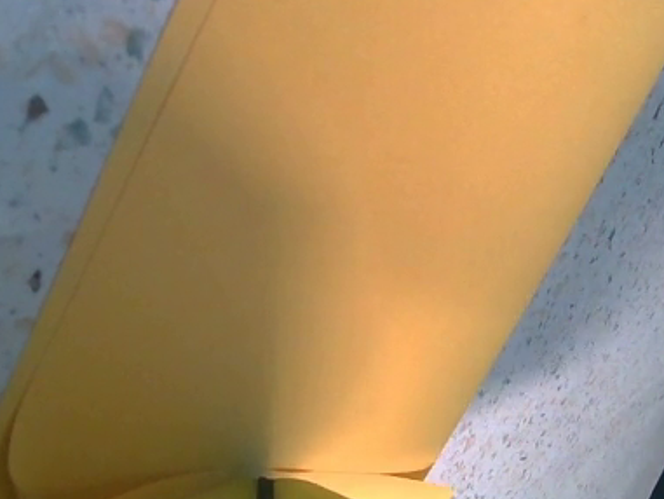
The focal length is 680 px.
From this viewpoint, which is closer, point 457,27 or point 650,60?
point 457,27

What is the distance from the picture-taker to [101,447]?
2.64 inches

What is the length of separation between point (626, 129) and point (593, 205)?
0.017 metres

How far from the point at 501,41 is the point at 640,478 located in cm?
42.8

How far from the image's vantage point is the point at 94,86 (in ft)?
0.170

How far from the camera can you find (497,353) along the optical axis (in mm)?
147

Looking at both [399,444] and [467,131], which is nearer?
[467,131]

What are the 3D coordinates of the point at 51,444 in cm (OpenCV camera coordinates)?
(-2.7, 1.9, 6.1)

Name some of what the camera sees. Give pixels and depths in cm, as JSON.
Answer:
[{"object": "paper", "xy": [394, 163], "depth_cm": 8.8}]

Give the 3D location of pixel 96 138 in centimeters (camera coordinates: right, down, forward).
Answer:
(-1.9, -0.9, 5.4)

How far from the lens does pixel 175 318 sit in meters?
0.068

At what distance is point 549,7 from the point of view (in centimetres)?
10.5

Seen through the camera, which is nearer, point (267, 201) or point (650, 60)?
point (267, 201)

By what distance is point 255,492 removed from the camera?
0.268ft

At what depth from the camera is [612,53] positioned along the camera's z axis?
0.428 feet

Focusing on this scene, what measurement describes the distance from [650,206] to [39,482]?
0.601 ft

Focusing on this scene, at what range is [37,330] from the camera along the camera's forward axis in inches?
2.20

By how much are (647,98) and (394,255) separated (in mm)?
95
